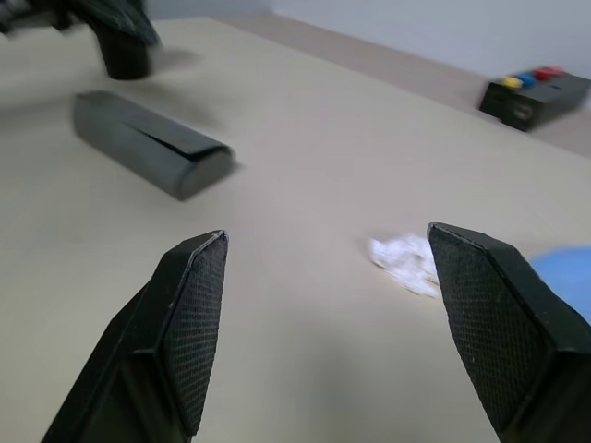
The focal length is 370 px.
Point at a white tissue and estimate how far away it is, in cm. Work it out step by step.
Position in the image: (404, 257)
Opposite edges: (401, 237), (406, 288)
Apparent size = √((406 − 401)² + (288 − 237)²) = 51 px
Real size ≈ 3.4 cm
Distance from the camera = focal length × real size ÷ apparent size = 370 × 3.4 ÷ 51 = 24.7 cm
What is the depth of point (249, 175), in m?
0.320
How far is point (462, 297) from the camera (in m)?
0.082
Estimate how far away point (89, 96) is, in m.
0.335
